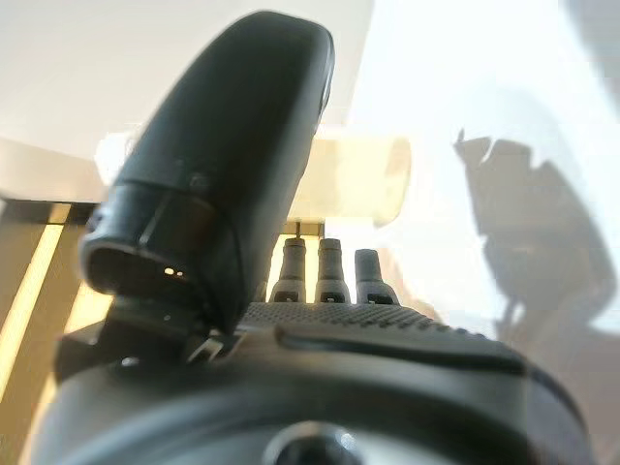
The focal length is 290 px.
### What's the camera depth reading for pixel (338, 76)? A rough figure will do.
~35 centimetres

### What's the camera depth reading for pixel (189, 228)? A rough figure will do.
~5 centimetres

### What's the camera depth reading for pixel (175, 160)? A rough figure will do.
~5 centimetres

### What's the camera depth reading for pixel (169, 177)? A rough figure will do.
~5 centimetres

### What's the camera depth reading for pixel (138, 244)? A rough figure will do.
~5 centimetres

### What's the camera depth reading for pixel (177, 192)? A rough figure will do.
~5 centimetres

### Depth to pixel (202, 191), please. A rough figure will do.
~5 centimetres

### Find the real distance, not the image one, between pixel (138, 244) and pixel (177, 192). A rough figure will do.
~1 centimetre

